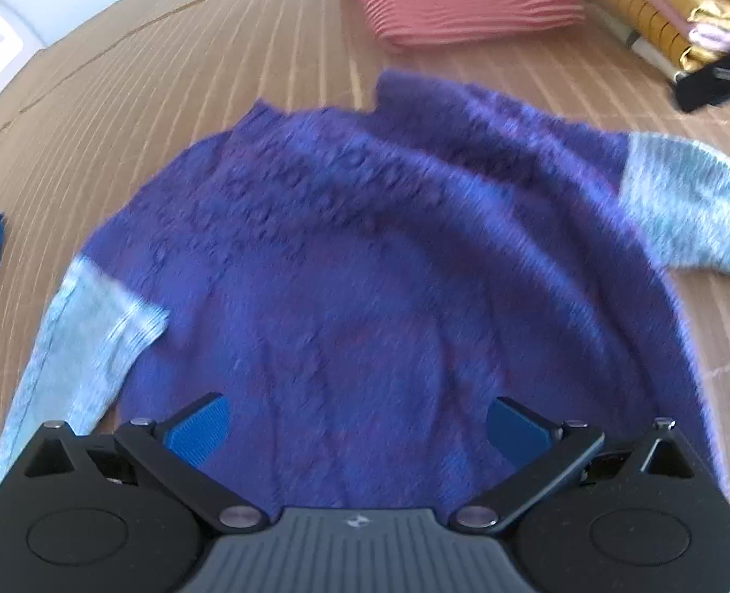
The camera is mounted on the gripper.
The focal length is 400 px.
The distance between the lens and the surface at (x=322, y=77) is 0.317 metres.
The distance between the lens and the surface at (x=73, y=561) is 0.040 metres.
The picture puts the surface at (x=117, y=100) at a depth of 0.412 metres.
The depth of the surface at (x=114, y=417) is 0.195 metres.
